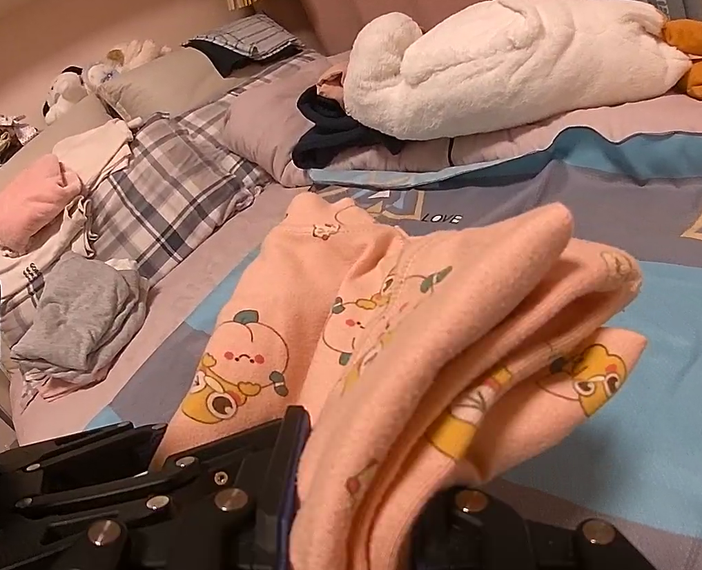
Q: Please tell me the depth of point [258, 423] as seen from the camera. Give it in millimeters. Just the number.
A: 152
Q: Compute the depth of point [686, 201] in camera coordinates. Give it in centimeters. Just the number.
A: 36.3
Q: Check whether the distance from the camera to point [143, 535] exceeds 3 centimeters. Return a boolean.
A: True
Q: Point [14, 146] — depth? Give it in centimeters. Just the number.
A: 88.8
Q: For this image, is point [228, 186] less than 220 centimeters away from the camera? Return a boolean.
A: True
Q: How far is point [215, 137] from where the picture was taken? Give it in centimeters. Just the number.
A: 103.4
